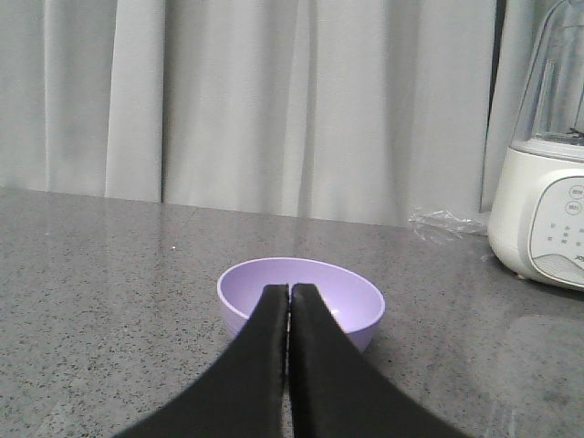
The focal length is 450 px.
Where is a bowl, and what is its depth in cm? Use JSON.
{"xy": [343, 296], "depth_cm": 40.8}
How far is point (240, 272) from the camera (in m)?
0.398
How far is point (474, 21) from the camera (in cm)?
72.8
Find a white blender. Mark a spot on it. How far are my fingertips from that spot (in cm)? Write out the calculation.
Where the fingertips would meet: at (291, 317), depth ≈ 12.0 cm
White blender: at (545, 164), depth ≈ 54.9 cm
Ahead = object depth − fingertip depth = 54.9 − 12.0 = 42.9 cm
Right of the fingertips ≈ 30.6 cm
Down from the fingertips ≈ -7.8 cm
Total distance = √(ahead² + right² + down²) = √(42.9² + 30.6² + (-7.8)²) = 53.3 cm
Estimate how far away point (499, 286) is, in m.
0.572
